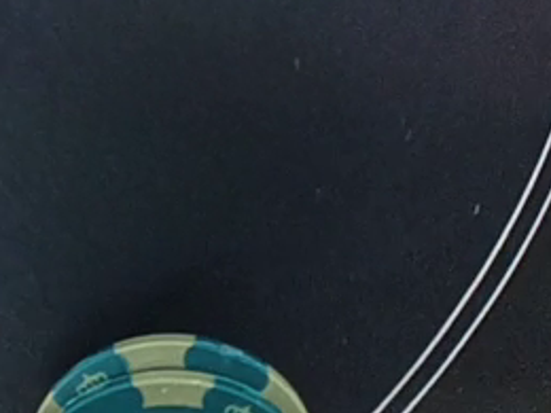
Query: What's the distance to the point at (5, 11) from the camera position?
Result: ~9.1 cm
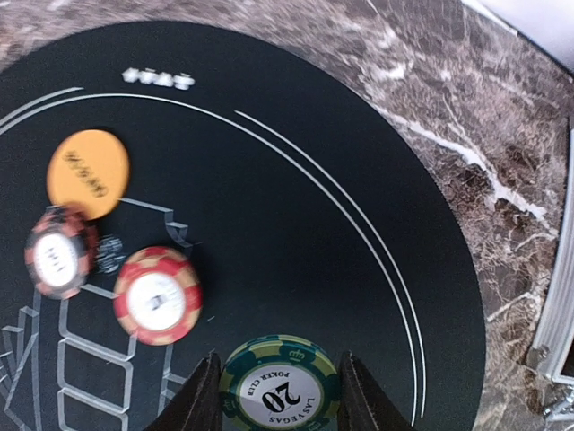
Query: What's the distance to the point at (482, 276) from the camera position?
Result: ~15.3 cm
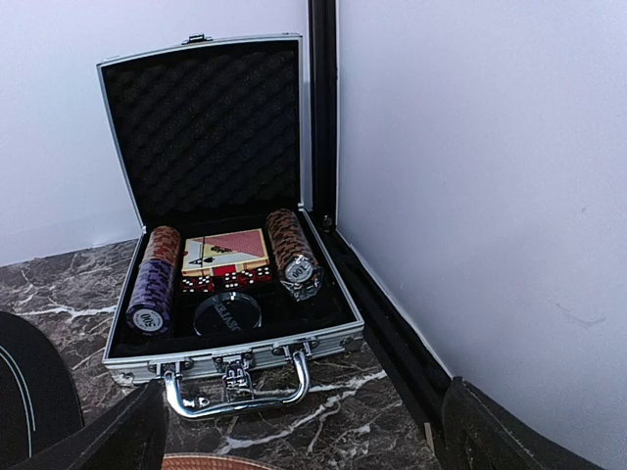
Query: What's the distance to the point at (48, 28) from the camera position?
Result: ~27.1 cm
